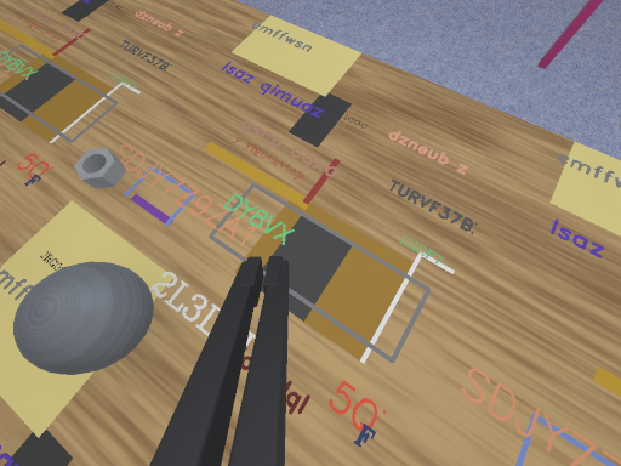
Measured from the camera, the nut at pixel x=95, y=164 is 0.206m away.
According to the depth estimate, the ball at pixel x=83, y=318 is 0.120m from the camera.
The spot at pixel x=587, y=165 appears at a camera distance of 0.200m.
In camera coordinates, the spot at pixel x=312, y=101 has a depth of 0.230m.
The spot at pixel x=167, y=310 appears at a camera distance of 0.171m.
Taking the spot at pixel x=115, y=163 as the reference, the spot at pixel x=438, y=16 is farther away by 1.408m.
